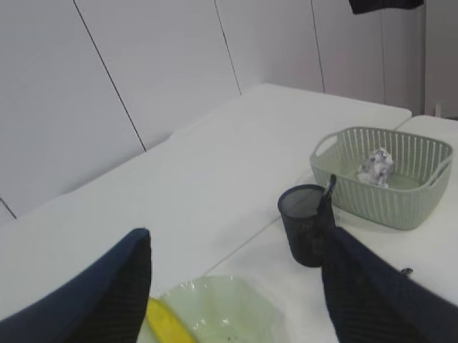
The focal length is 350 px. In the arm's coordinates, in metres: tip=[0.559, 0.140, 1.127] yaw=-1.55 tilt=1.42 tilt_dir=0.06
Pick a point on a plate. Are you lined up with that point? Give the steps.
Plate: pixel (229, 311)
Spot straight below the gripper: below the picture
Offset right in the picture ≈ -0.097 m
Offset up in the picture ≈ 0.251 m
Picture right, in the arm's axes = (cos(yaw), sin(yaw)) = (cos(-1.55), sin(-1.55)) = (0.021, -1.000)
Picture up, in the arm's axes = (-sin(yaw), cos(yaw)) = (1.000, 0.021)
Move = offset right × picture right + offset up × picture up = -0.097 × (0.021, -1.000) + 0.251 × (1.000, 0.021) = (0.249, 0.102) m
Target = tip + move = (0.559, 0.140) + (0.249, 0.102) = (0.808, 0.242) m
Length of the move = √(0.249² + 0.102²) = 0.269 m
Lined up (within 0.02 m)? 0.269 ≥ 0.02, so no
